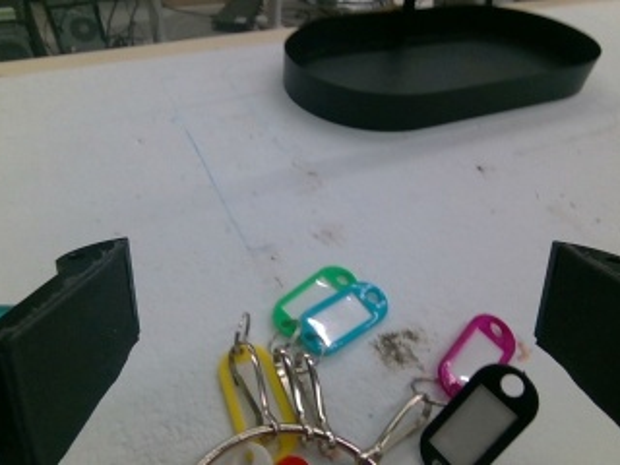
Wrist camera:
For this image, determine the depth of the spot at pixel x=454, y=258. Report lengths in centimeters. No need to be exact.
Its depth is about 23 cm.

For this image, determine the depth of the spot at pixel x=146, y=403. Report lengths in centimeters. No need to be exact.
Its depth is about 16 cm.

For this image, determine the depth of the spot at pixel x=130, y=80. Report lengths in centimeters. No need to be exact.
Its depth is about 34 cm.

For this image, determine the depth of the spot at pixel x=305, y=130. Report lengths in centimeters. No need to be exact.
Its depth is about 31 cm.

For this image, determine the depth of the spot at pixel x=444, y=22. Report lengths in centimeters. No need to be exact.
Its depth is about 44 cm.

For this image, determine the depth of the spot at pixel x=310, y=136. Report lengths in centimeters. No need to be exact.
Its depth is about 30 cm.

